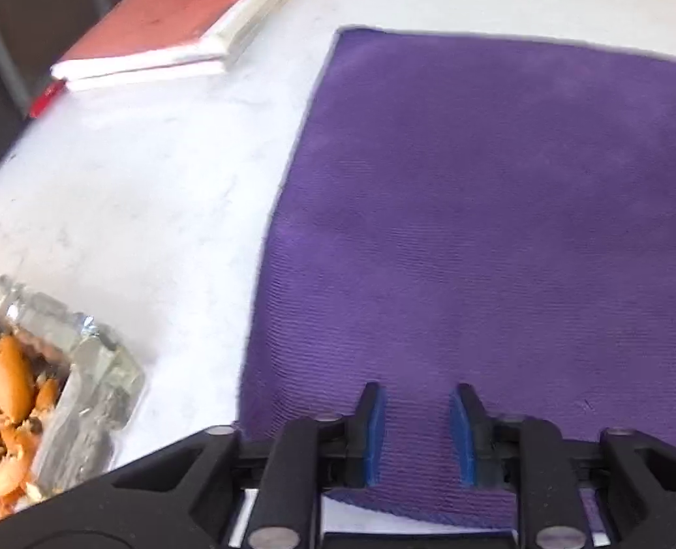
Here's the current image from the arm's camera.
From this vantage point, how far off is the purple towel near (570, 240)? Answer in a sentence.
The purple towel near (570, 240) appears at a camera distance of 19.0 centimetres.

From this vantage point, how far off is the white table near (133, 201)? Answer in a sentence.
The white table near (133, 201) appears at a camera distance of 26.5 centimetres.

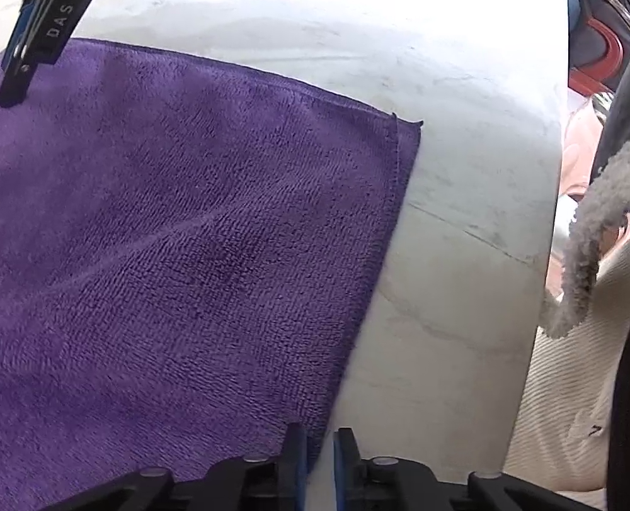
From this vantage point, how far off is the spot at (231, 226)? Answer in a sentence.
The spot at (231, 226) appears at a camera distance of 20.4 centimetres.

From this vantage point, how far off is the pale marble counter near (469, 180)? Answer in a sentence.
The pale marble counter near (469, 180) appears at a camera distance of 24.7 centimetres.

